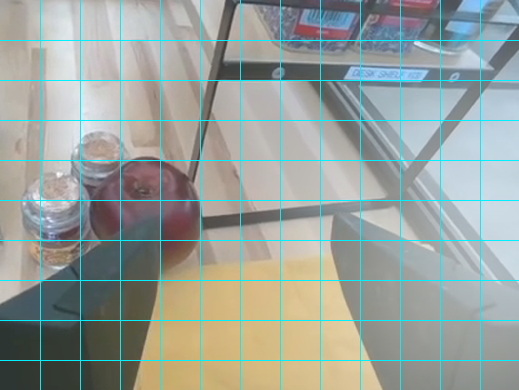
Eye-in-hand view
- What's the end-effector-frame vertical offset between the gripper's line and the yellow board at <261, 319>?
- Down by 12.9 cm.
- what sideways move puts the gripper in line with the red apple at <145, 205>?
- Left by 4.7 cm.
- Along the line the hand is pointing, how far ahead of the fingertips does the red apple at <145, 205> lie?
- 11.1 cm.
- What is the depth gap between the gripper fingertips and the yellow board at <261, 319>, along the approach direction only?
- 11.6 cm.
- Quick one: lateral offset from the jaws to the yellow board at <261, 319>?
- Right by 2.3 cm.
